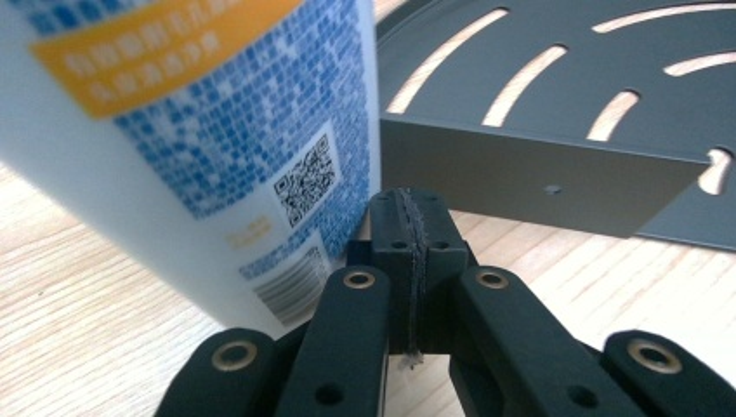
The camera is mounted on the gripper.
the black fan-shaped slotted rack at (537, 164) to the spot at (422, 318) depth separation - 0.028 m
direct distance the black fan-shaped slotted rack at (537, 164)–the spot at (696, 336) - 0.069 m
Euclidean distance the spot at (518, 40) to the spot at (643, 294) - 0.132 m
the spot at (696, 336) depth (from camera) - 0.110 m
the spot at (691, 49) z-depth - 0.176 m
spatial distance the spot at (422, 318) to the spot at (702, 351) - 0.090 m
